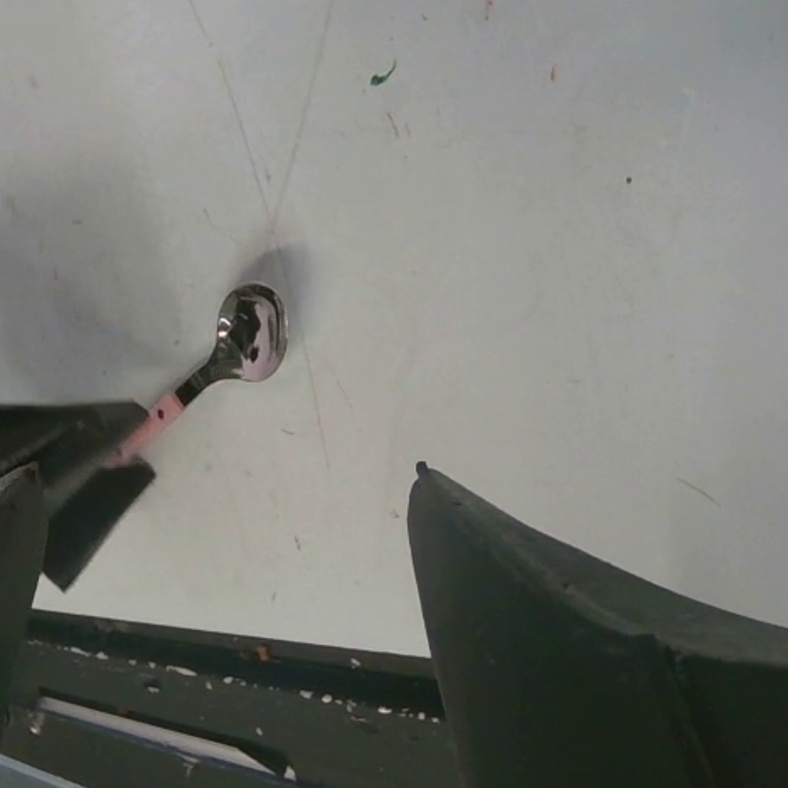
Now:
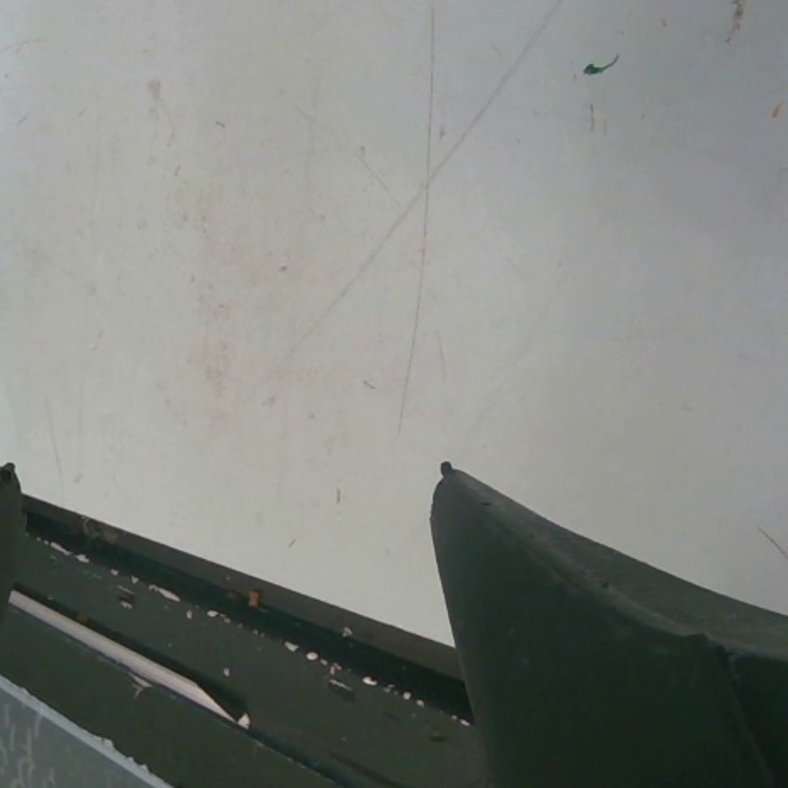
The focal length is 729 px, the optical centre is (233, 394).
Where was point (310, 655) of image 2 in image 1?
[325, 698]
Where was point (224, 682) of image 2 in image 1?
[261, 742]
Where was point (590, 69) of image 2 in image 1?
[375, 80]
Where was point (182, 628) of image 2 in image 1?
[208, 700]
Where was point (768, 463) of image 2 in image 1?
[665, 414]
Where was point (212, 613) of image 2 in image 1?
[229, 680]
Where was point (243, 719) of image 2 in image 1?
[288, 773]
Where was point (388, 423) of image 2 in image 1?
[316, 463]
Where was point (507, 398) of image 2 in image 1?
[411, 412]
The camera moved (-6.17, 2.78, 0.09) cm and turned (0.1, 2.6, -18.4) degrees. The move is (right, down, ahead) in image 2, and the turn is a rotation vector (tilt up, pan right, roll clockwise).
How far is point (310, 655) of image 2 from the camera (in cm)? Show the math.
Same point in image 1: (325, 698)
Lens distortion: small
Corrected for the turn = (325, 698) rotated by (-0.1, -2.6, 18.4) degrees = (192, 707)
Parallax in x = 192 - 310 = -118 px
Pixels from centre = 192 - 233 = -41 px
Depth = (focal length · move right - pixels from centre · move ahead) / parallax = (729 · (-6.17) - (-41) · 0.09) / (-118) = (-4497.93 - (-3.69)) / (-118) = -4494.24 / (-118) = 38.1 cm
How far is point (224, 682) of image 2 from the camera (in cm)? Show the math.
Same point in image 1: (261, 742)
Lens distortion: small
Corrected for the turn = (261, 742) rotated by (-0.1, -2.6, 18.4) degrees = (117, 730)
Parallax in x = 117 - 224 = -107 px
Pixels from centre = 117 - 233 = -116 px
Depth = (focal length · move right - pixels from centre · move ahead) / parallax = (729 · (-6.17) - (-116) · 0.09) / (-107) = (-4497.93 - (-10.44)) / (-107) = -4487.49 / (-107) = 41.9 cm
